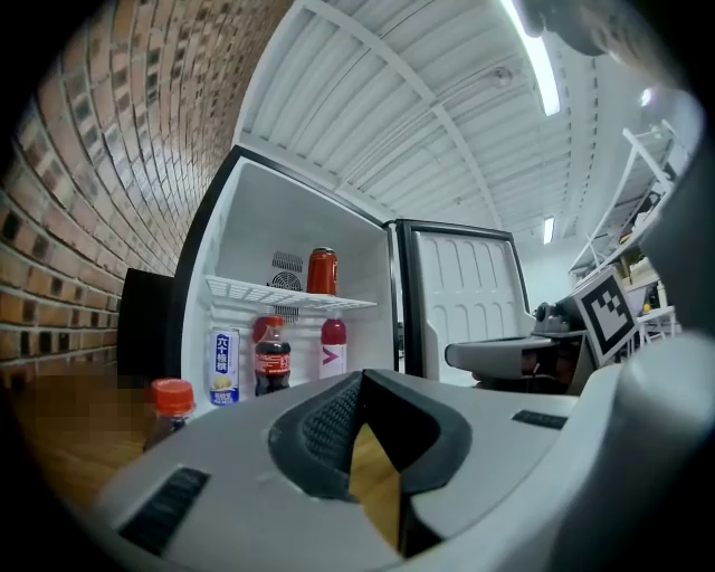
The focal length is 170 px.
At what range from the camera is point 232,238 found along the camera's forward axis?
34.7 centimetres

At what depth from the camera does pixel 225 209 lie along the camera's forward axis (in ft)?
0.683

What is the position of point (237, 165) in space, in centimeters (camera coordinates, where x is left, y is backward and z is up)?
(19.3, -19.8, 18.8)

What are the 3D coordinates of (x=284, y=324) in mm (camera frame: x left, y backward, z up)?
(195, -410, -104)

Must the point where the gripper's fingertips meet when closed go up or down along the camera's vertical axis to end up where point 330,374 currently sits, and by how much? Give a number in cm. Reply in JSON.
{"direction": "down", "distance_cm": 15.7}

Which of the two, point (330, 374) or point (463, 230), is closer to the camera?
point (330, 374)

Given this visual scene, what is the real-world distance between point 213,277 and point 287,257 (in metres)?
0.267

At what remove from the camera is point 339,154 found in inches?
64.20

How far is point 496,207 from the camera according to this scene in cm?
220.9

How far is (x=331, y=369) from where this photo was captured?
36.5cm

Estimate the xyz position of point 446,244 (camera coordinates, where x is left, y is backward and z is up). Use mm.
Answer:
(-235, -421, 110)

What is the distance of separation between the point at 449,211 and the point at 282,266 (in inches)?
117.15

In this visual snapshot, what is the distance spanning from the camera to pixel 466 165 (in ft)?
5.444

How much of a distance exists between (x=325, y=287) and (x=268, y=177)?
0.240 meters

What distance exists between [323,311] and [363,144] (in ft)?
6.230

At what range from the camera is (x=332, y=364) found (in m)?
0.367

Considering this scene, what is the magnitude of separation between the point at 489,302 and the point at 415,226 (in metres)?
0.291

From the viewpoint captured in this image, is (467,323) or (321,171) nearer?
(467,323)

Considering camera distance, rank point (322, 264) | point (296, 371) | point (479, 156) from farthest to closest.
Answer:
1. point (479, 156)
2. point (296, 371)
3. point (322, 264)

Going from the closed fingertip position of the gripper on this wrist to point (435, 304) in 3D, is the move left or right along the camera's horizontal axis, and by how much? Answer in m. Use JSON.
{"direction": "right", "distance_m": 0.170}

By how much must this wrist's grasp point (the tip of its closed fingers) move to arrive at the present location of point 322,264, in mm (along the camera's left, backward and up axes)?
(88, -246, 98)

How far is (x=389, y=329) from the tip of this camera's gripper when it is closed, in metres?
0.287

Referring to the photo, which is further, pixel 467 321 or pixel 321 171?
pixel 321 171

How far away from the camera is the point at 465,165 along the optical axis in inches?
65.53

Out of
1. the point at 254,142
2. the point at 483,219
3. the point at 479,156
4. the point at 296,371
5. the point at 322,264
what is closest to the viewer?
the point at 322,264

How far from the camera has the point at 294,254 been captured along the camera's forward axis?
46.6 centimetres

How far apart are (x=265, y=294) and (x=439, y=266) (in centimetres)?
39.7
